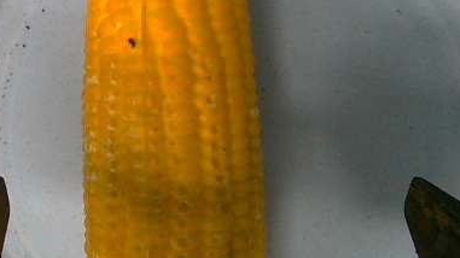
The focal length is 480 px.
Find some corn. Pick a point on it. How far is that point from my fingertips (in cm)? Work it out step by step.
Where the fingertips would meet: at (196, 189), depth ≈ 10.0 cm
Corn: at (173, 166), depth ≈ 11.2 cm
Forward = object depth - fingertip depth = 11.2 - 10.0 = 1.2 cm
Right of the fingertips ≈ -0.4 cm
Down from the fingertips ≈ -0.3 cm
Straight-line distance = √(forward² + right² + down²) = √(1.2² + (-0.4)² + (-0.3)²) = 1.3 cm
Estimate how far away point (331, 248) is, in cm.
15.1
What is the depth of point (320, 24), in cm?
14.7
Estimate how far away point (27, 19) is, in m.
0.160
